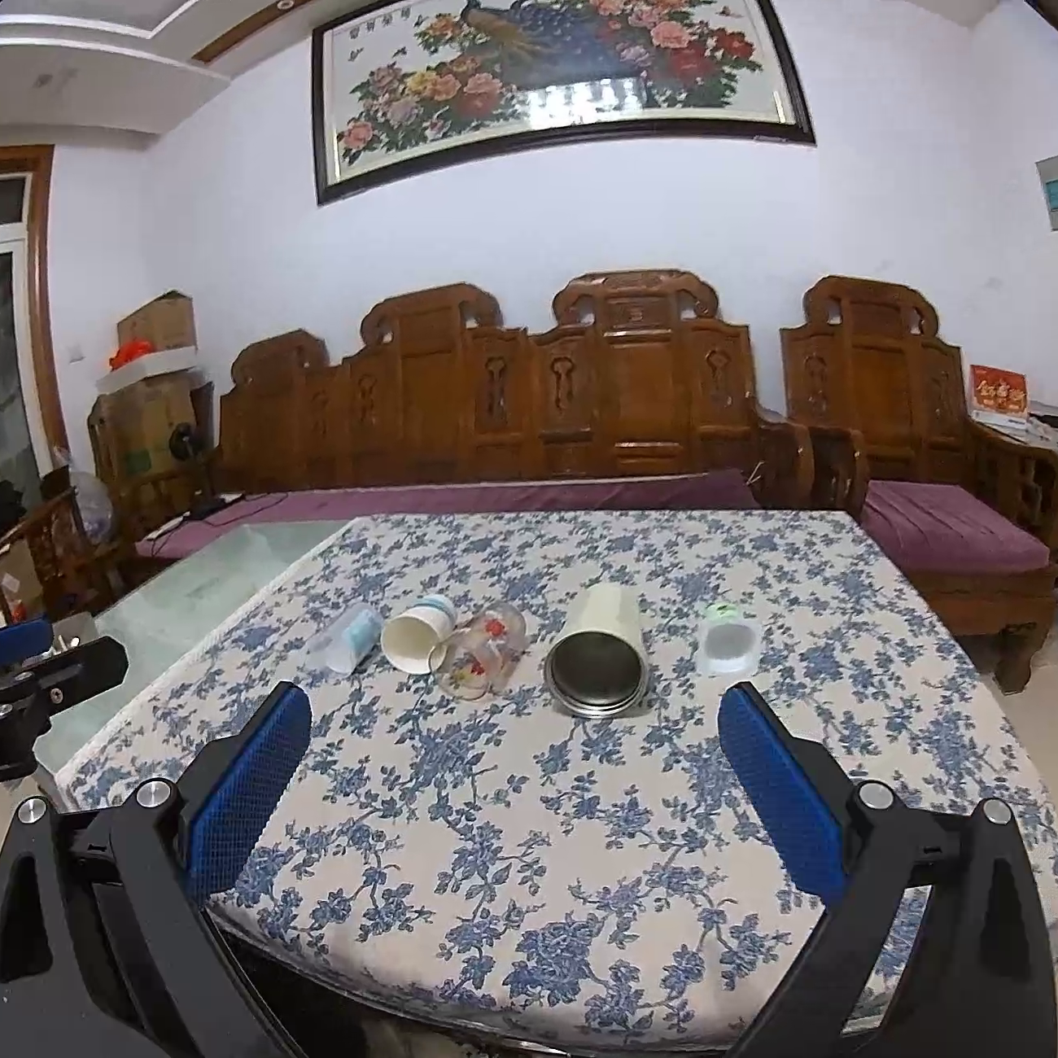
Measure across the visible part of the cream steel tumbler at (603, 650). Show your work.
Actual size ≈ 8.9 cm
Edge pixels: (543, 663), (643, 643)
Size in the image = √((643 − 543)² + (663 − 643)²) = 102 px
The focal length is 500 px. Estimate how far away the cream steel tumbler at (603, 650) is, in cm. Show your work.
Depth = focal length × actual size ÷ size in the image = 500 × 8.9 ÷ 102 = 43.6 cm
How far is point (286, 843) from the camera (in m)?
0.318
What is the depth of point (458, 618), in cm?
61.8
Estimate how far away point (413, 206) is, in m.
1.459
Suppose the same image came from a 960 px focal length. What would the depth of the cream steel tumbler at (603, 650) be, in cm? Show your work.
Depth = focal length × actual size ÷ size in the image = 960 × 8.9 ÷ 102 = 83.8 cm
